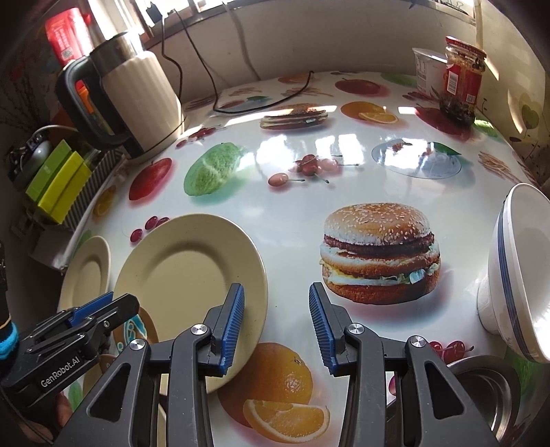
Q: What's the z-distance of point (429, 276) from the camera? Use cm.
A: It's roughly 11.7 cm from the lens.
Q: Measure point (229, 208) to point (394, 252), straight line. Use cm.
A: Approximately 14.4 cm.
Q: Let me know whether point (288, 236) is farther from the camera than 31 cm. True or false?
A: false
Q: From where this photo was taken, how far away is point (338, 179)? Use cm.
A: 18.0 cm, roughly.
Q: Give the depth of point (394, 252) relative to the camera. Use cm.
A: Around 13.4 cm.
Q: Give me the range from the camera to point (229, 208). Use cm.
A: I'd say 19.1 cm.
